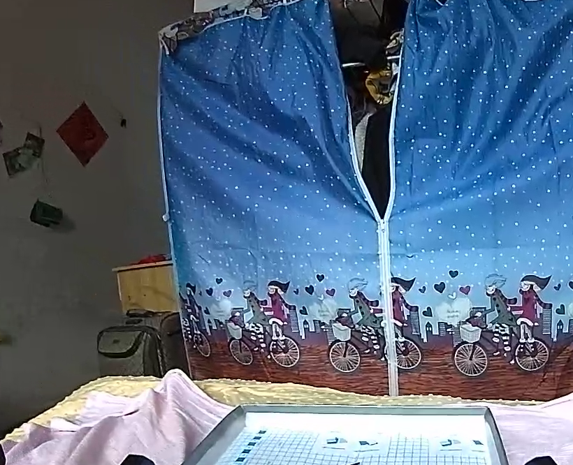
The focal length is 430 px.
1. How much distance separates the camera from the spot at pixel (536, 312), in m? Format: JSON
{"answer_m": 0.956}
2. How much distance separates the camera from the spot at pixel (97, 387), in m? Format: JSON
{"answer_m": 0.774}
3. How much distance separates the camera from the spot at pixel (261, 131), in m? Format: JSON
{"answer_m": 1.330}
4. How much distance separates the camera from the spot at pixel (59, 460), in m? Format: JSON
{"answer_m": 0.429}
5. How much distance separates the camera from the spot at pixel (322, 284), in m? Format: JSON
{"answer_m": 1.217}
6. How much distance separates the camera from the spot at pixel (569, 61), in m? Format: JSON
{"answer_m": 0.934}
